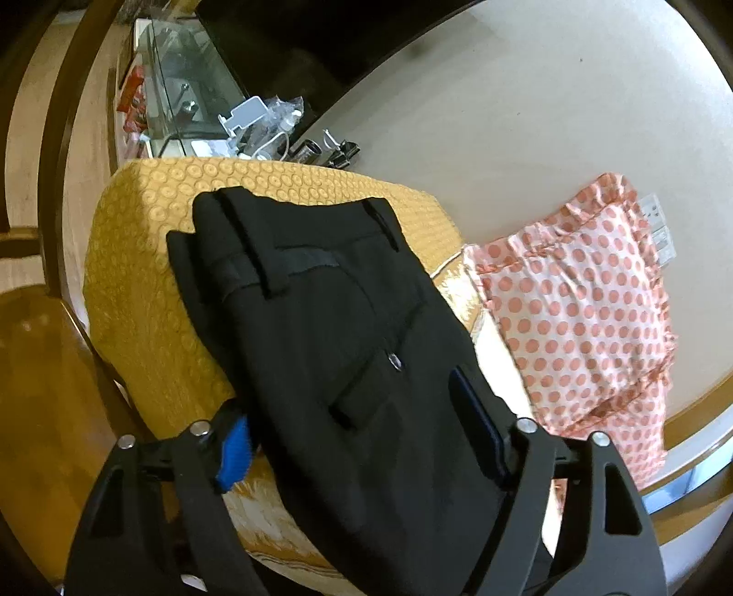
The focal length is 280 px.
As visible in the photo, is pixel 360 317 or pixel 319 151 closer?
pixel 360 317

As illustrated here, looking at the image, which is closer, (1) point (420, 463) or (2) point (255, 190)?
(1) point (420, 463)

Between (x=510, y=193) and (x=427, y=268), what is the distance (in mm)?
382

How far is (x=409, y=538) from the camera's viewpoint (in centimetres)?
10.2

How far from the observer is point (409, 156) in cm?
62.5

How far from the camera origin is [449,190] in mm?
609

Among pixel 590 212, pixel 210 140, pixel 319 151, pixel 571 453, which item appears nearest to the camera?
pixel 571 453

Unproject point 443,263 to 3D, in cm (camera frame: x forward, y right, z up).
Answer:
(39.1, 11.1, 5.3)

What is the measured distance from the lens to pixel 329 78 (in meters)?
0.47

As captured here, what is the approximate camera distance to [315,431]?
93 mm

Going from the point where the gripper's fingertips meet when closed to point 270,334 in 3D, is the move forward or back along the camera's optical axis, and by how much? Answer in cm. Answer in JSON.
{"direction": "back", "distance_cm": 3.4}

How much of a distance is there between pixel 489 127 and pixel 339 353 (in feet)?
2.12

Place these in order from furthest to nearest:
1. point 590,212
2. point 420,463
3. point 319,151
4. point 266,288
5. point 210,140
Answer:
1. point 319,151
2. point 210,140
3. point 590,212
4. point 420,463
5. point 266,288

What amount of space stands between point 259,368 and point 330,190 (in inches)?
7.58

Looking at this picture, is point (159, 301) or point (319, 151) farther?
point (319, 151)

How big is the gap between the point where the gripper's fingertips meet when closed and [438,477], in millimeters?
87

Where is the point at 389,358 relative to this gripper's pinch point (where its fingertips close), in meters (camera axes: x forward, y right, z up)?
(0.023, 0.013, 0.003)

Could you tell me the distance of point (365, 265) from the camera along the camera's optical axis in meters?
0.18

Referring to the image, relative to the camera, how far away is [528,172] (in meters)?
0.51

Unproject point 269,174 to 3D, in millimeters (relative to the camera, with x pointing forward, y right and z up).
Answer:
(182, -70, 92)

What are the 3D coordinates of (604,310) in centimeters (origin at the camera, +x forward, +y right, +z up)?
(41.5, 47.7, -1.9)

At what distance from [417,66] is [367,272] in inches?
27.32

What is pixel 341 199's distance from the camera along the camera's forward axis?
0.24 meters

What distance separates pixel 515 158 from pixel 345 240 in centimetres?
56.1

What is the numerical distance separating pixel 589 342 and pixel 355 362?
0.55 m

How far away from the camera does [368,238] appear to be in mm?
198

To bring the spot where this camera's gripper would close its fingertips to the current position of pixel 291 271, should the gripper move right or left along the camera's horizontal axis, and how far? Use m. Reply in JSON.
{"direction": "left", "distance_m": 0.033}
